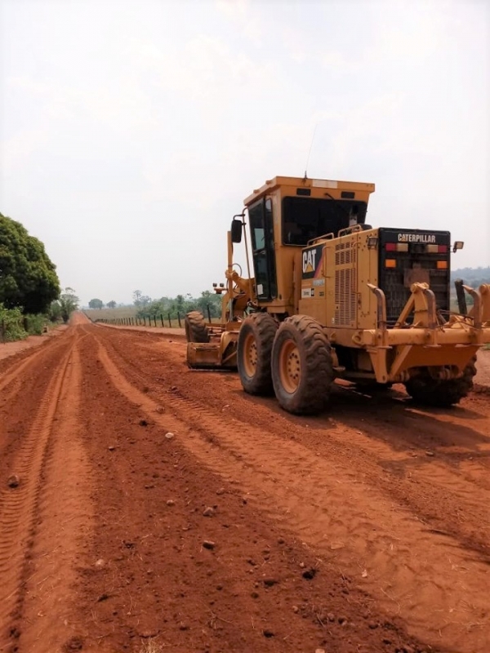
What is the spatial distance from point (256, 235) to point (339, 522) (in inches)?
260

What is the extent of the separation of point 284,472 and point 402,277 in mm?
3113

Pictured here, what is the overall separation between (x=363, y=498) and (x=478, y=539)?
2.84ft

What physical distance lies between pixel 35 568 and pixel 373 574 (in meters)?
2.06

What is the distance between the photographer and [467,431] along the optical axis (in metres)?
5.90

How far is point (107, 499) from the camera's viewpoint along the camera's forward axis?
4.09 meters

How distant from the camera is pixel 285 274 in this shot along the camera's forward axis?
8.46 m

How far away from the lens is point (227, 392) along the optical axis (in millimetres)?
8422

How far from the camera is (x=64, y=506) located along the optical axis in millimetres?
4016

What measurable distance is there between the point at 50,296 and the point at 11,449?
1167 inches

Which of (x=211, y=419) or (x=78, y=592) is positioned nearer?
(x=78, y=592)

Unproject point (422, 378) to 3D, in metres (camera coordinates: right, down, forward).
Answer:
(2.46, 0.72, 7.04)

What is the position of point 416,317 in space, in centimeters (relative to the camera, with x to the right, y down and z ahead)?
(196, -11, 585)

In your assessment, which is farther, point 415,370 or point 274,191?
point 274,191

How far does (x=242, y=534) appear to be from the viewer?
11.1ft

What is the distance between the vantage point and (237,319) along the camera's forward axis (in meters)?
11.7

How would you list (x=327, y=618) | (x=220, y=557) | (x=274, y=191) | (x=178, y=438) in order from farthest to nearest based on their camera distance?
1. (x=274, y=191)
2. (x=178, y=438)
3. (x=220, y=557)
4. (x=327, y=618)

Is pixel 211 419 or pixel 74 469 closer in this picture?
pixel 74 469

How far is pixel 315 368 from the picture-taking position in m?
6.26

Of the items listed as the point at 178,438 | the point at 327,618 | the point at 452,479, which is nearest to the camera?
the point at 327,618

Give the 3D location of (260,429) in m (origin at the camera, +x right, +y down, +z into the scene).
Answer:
(0.18, 1.20, 5.90)

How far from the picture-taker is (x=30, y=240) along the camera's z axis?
3234 centimetres

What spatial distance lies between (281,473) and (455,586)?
6.14ft
